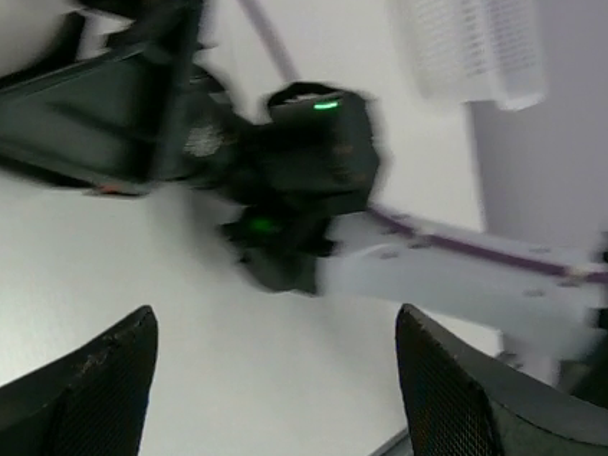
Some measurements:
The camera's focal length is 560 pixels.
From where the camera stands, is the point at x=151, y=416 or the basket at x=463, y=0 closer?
the point at x=151, y=416
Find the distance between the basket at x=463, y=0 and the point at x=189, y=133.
506 millimetres
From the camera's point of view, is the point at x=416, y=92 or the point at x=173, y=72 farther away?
the point at x=416, y=92
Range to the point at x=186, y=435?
383 millimetres
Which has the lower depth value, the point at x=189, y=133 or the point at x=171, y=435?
the point at x=189, y=133
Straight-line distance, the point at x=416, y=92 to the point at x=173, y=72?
533 millimetres
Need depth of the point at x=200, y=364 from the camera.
400 millimetres
